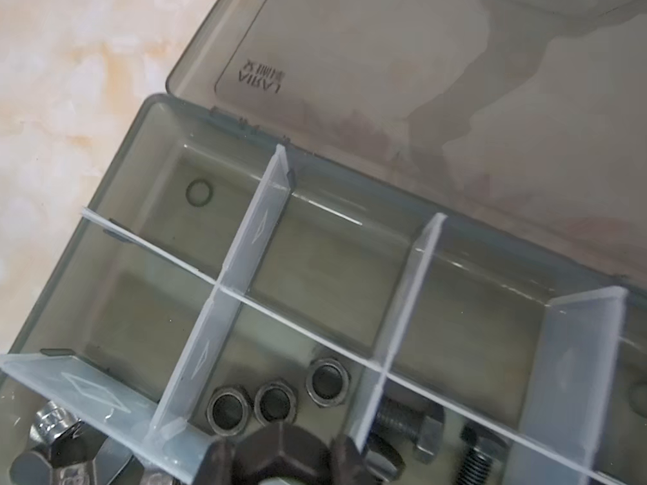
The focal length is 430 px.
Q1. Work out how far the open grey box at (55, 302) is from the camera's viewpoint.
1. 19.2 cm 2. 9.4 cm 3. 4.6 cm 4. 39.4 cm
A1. 1

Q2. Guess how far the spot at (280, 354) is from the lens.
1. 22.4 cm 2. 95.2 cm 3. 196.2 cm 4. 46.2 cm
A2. 1

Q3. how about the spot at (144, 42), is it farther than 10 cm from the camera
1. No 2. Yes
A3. 2

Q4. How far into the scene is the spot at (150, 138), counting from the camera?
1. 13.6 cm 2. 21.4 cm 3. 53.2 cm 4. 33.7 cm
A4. 2

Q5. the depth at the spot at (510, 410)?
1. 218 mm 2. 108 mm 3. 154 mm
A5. 1

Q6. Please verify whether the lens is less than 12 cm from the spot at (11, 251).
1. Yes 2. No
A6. 2

